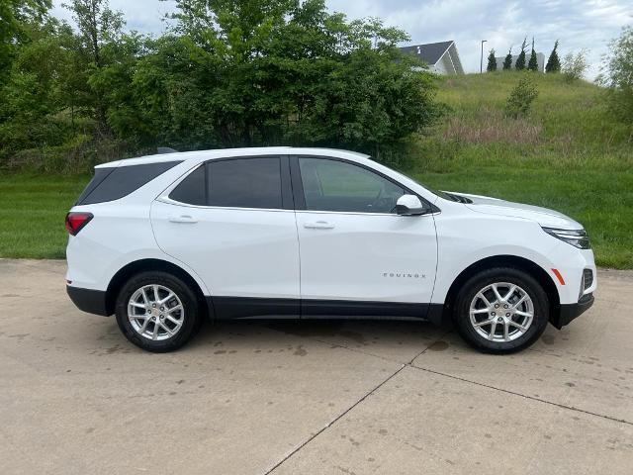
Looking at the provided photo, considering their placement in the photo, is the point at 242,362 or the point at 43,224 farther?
the point at 43,224

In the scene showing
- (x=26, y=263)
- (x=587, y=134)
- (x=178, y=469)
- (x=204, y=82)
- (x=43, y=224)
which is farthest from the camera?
(x=587, y=134)

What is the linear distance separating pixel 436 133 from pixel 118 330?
47.9ft

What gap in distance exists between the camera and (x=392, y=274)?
411cm

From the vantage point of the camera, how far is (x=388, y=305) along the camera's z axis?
4.16m

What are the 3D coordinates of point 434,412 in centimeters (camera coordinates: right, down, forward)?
(76, 113, 332)

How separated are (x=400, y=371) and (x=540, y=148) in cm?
1428

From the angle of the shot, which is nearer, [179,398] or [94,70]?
[179,398]

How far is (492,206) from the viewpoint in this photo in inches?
171

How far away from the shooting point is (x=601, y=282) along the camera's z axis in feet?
20.1

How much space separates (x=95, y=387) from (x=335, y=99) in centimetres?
1192

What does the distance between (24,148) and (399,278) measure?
65.0ft

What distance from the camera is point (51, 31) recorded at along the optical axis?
1964cm

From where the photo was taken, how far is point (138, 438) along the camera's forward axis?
308 centimetres

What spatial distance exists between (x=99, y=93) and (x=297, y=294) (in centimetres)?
1632

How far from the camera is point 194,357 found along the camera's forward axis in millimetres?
4246

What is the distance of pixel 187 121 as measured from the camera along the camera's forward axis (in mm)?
14680

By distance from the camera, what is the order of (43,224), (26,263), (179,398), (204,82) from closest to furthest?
(179,398) → (26,263) → (43,224) → (204,82)

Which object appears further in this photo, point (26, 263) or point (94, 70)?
point (94, 70)

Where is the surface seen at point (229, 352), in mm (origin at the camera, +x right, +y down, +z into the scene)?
(-730, 971, 4336)

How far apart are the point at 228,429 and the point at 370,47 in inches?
523

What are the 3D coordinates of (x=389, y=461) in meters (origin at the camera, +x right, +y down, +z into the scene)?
(0.40, 1.23, 2.83)

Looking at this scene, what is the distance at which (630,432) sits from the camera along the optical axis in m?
3.05
